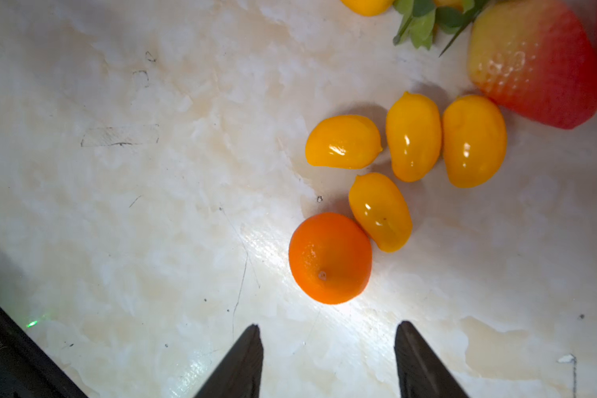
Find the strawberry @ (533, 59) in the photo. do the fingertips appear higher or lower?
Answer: Lower.
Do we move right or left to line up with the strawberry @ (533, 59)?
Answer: Right.
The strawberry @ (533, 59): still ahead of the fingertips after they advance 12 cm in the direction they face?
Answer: No.
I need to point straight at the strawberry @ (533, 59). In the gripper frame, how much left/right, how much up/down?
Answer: 7.7 cm right / 8.4 cm up.
